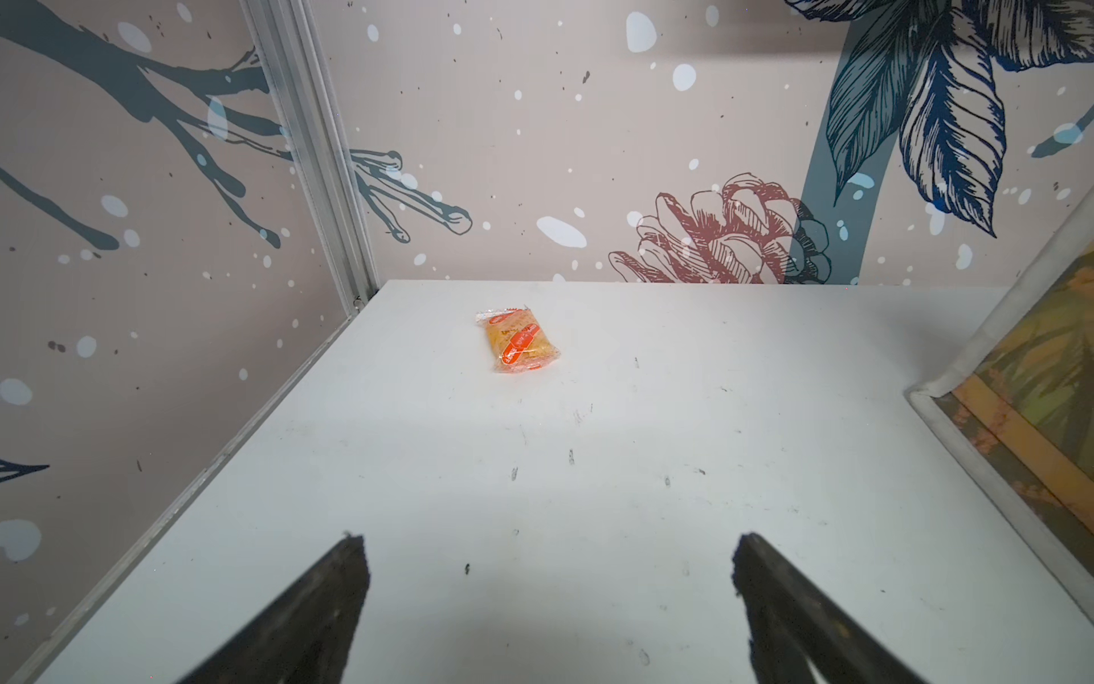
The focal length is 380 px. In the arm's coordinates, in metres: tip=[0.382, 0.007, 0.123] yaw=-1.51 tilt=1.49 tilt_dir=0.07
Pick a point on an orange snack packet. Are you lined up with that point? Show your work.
Orange snack packet: at (517, 343)
Spot straight below the gripper: below the picture
Error right in the picture ≈ -0.026 m
Error up in the picture ≈ 0.230 m
Picture right, in the arm's axes = (cos(yaw), sin(yaw)) = (cos(-1.51), sin(-1.51)) = (0.061, -0.998)
Picture up, in the arm's axes = (-sin(yaw), cos(yaw)) = (0.998, 0.061)
Move = error right × picture right + error up × picture up = -0.026 × (0.061, -0.998) + 0.230 × (0.998, 0.061) = (0.228, 0.040) m
Target = tip + move = (0.382, 0.007) + (0.228, 0.040) = (0.610, 0.047) m
Length of the move = √(0.228² + 0.040²) = 0.231 m
Lined up (within 0.02 m)? 0.231 ≥ 0.02, so no
